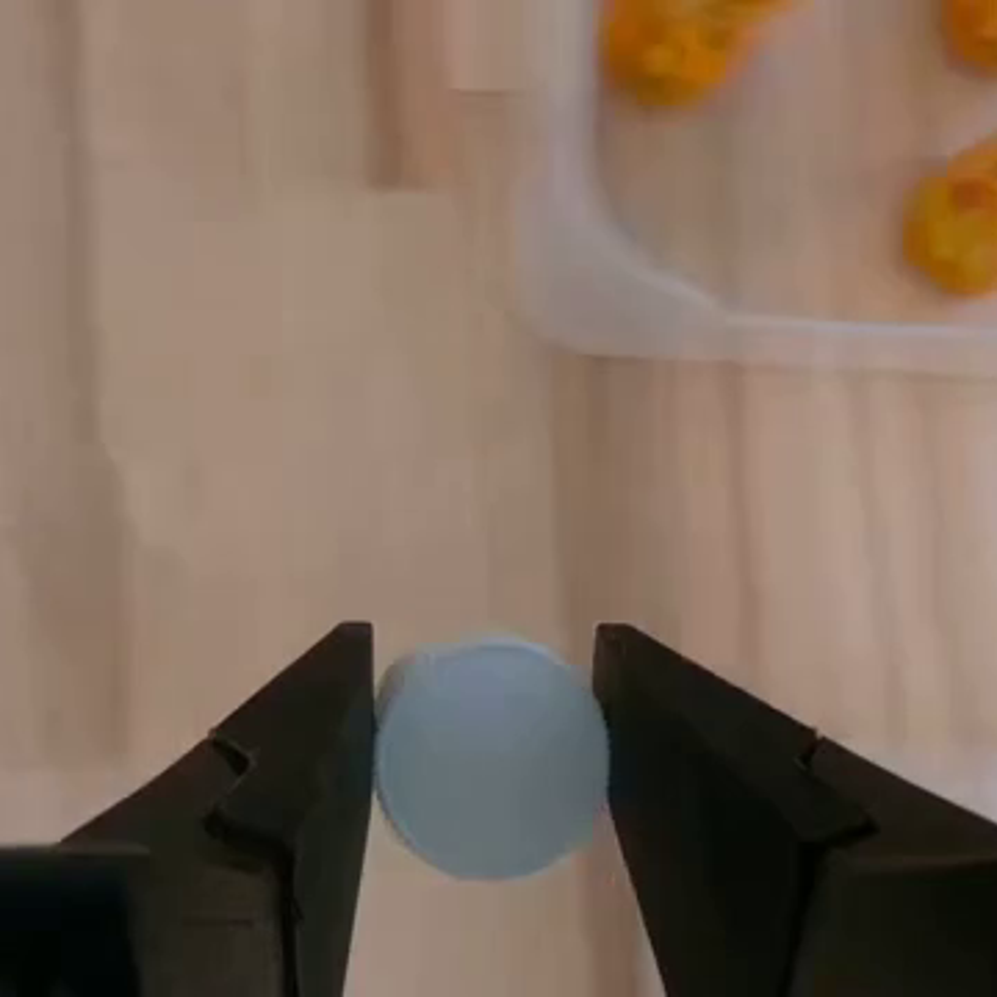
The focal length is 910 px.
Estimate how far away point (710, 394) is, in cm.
23.8
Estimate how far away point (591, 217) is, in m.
0.24
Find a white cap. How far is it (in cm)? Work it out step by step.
Position in the image: (491, 760)
Endpoints: (491, 641), (491, 879)
Span in the image = 879 - 641 = 238 px
Physical span ≈ 2.5 cm
Distance = focal length · physical span / span in the image = 910 · 2.5 / 238 = 9.6 cm
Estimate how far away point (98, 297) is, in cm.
22.2
